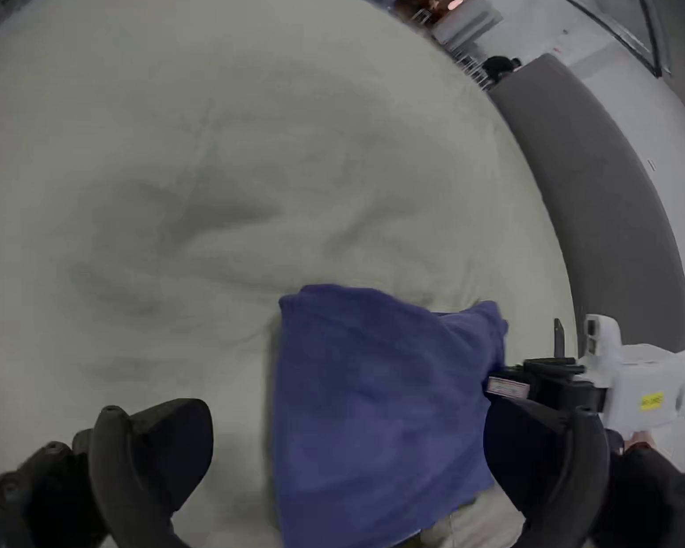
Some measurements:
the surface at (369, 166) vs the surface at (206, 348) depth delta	11.9 cm
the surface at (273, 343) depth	14.5 cm
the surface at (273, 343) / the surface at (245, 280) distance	4.2 cm
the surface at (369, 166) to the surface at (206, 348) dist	21.8 cm
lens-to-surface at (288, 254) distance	17.0 cm
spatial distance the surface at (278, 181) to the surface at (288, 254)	6.1 cm
